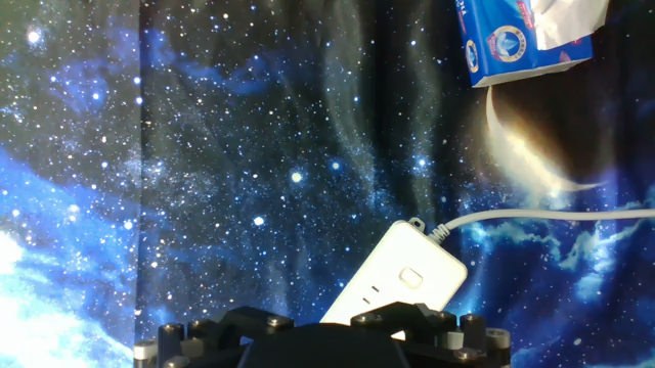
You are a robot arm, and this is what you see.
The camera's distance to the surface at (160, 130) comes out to 41 centimetres.
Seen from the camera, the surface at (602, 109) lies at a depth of 41 centimetres.
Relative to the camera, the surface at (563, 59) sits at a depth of 37 centimetres.
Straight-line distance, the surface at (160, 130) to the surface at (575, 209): 38 centimetres.
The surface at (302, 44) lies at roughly 41 centimetres from the camera.
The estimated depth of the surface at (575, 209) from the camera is 42 centimetres.
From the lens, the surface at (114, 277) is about 41 centimetres away.
